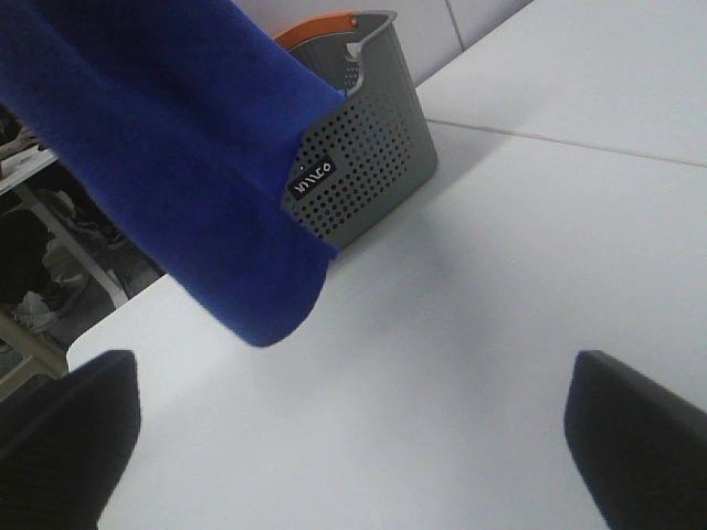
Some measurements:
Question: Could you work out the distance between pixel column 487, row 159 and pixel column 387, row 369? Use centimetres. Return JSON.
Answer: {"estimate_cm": 30.6}

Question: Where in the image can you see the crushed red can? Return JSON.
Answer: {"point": null}

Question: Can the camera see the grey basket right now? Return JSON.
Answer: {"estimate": true}

